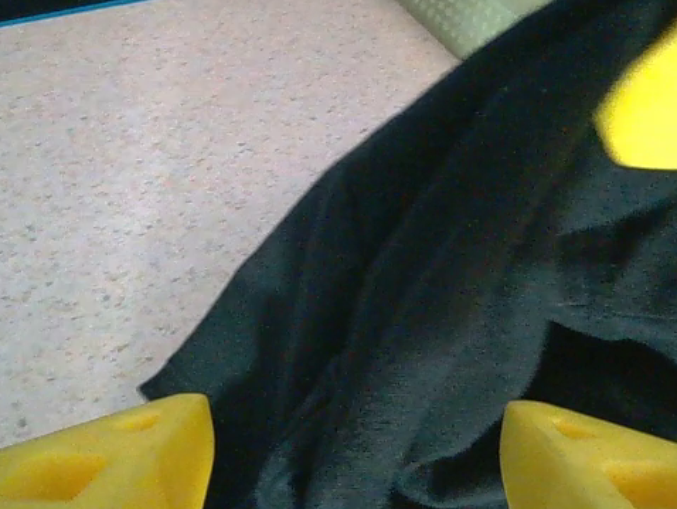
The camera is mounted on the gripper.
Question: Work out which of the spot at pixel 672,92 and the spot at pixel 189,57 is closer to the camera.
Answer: The spot at pixel 672,92.

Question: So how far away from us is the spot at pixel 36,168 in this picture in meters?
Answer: Roughly 0.417 m.

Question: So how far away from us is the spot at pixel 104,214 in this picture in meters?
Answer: Roughly 0.397 m.

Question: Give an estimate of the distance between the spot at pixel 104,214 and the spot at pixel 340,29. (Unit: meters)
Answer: Roughly 0.336 m.

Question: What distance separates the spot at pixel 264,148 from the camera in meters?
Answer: Roughly 0.458 m.

